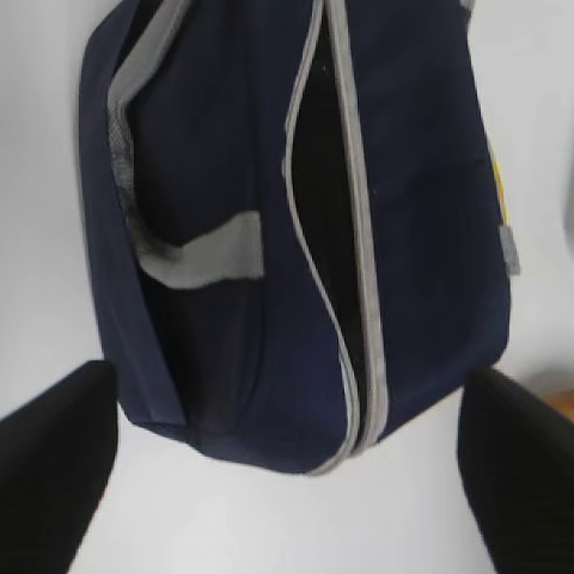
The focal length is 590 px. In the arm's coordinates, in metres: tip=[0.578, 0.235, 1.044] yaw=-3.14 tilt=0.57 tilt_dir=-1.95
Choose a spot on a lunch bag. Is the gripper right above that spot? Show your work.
Lunch bag: pixel (233, 323)
Spot straight below the gripper: (216, 389)
Offset right in the picture ~ 0.004 m
Offset up in the picture ~ 0.027 m
Picture right, in the arm's axes = (cos(yaw), sin(yaw)) = (cos(-3.14), sin(-3.14)) = (-1.000, -0.002)
Picture up, in the arm's axes = (-sin(yaw), cos(yaw)) = (0.002, -1.000)
Move = offset right * picture right + offset up * picture up = 0.004 * (-1.000, -0.002) + 0.027 * (0.002, -1.000) = (-0.004, -0.027) m
Goal = tip + move = (0.578, 0.235) + (-0.004, -0.027) = (0.574, 0.208) m
Distance to move = sqrt((-0.004)**2 + (-0.027)**2) = 0.027 m
Lined up (within 0.02 m)? 0.027 >= 0.02, so no
